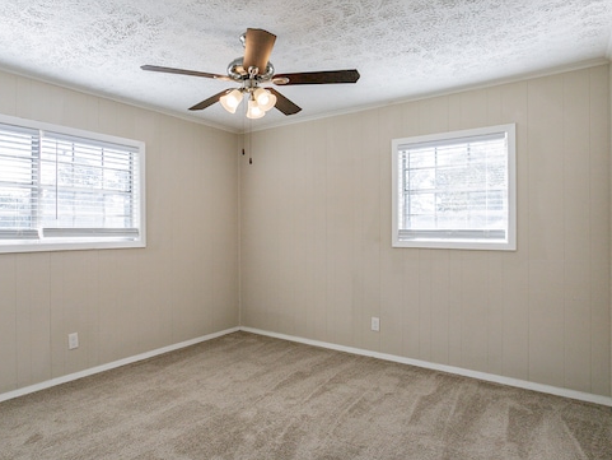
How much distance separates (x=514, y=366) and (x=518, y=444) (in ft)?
3.48

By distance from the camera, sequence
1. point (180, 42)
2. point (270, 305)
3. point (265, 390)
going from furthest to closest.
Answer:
point (270, 305) > point (265, 390) > point (180, 42)

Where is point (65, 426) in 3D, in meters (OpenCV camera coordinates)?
(-1.57, 1.28, 2.58)

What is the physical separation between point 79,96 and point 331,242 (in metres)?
2.82

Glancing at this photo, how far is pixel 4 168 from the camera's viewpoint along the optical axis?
9.76 feet

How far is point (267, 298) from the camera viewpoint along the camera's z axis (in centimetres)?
501

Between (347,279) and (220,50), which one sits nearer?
(220,50)

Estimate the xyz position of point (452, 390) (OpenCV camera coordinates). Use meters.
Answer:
(1.14, 1.26, 3.42)

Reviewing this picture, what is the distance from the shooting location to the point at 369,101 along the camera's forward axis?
4.14m

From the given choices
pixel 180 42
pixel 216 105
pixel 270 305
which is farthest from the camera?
pixel 270 305

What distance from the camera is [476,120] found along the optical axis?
3733 mm

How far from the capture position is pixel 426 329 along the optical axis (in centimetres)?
398

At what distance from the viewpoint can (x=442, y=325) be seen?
3.90 meters

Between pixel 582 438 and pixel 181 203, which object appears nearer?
pixel 582 438

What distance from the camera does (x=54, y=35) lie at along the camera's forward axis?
251 cm

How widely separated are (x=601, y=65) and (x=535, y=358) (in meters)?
2.27

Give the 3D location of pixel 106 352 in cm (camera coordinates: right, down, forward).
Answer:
(-185, 113, 369)

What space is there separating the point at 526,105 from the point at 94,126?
12.1ft

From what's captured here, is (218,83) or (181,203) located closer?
(218,83)

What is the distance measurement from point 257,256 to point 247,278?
0.32m

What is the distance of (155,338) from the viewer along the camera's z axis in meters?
4.14

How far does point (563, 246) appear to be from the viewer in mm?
3406

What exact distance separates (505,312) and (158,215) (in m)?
3.33
